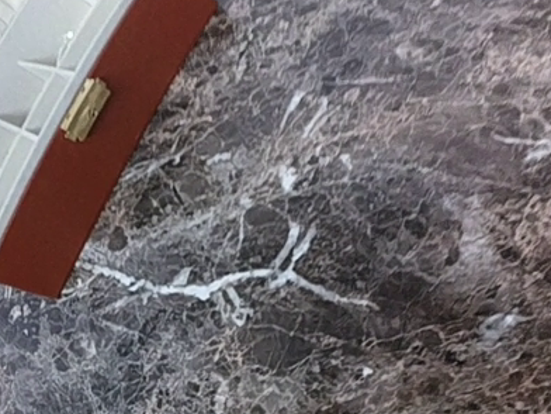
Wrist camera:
1. Which is further off, the spot at (141, 224) or the spot at (353, 299)?
The spot at (141, 224).
2. what depth is the spot at (235, 331) at
Around 22.0 cm.
3. What's the spatial distance between the spot at (99, 317) and the spot at (260, 244)?
Around 11.2 cm.
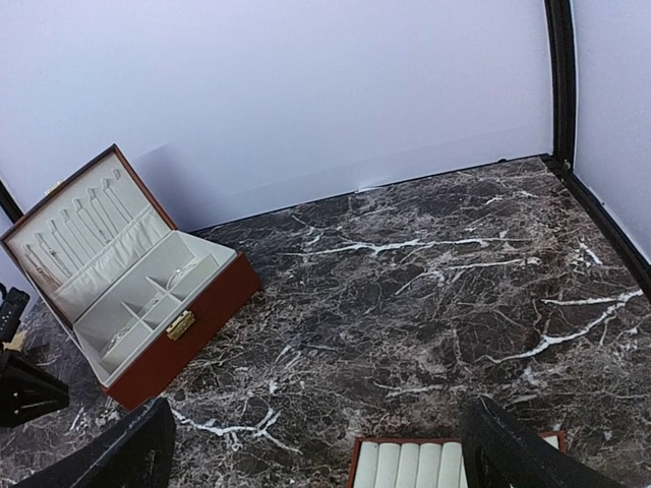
4. Which is further off, the spot at (135, 27) or the spot at (216, 471)?
The spot at (135, 27).
5. what depth is the spot at (50, 101) at
Around 50.2 cm.
6. What's the spatial distance between the spot at (50, 101) and the spot at (135, 27)?
Around 25.3 cm.
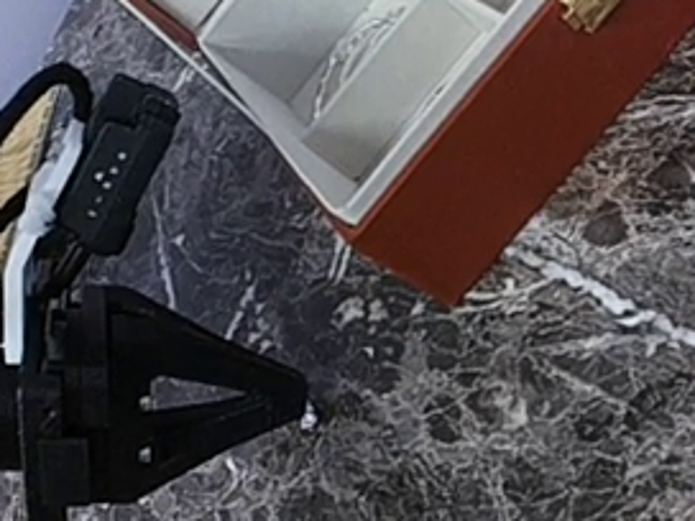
7. Which is further off, the spot at (116, 60) or the spot at (313, 215)?
The spot at (116, 60).
8. what depth is the spot at (573, 496) at
Around 24.8 cm.
9. What's the spatial distance between the spot at (187, 430) and the spot at (663, 236)?
Around 17.7 cm.
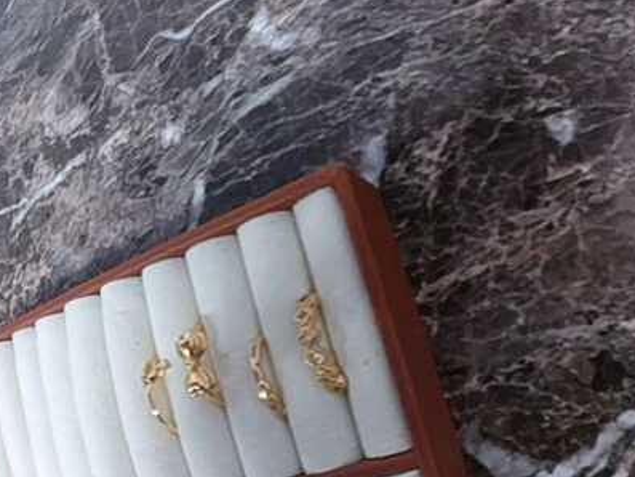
10. Which is further off, the spot at (219, 164) or the spot at (224, 292)?
The spot at (219, 164).
11. what depth is the spot at (128, 247) at
Around 16.3 cm.
12. What's the spatial distance between the spot at (219, 164) and the spot at (224, 292)?
Around 4.7 cm.
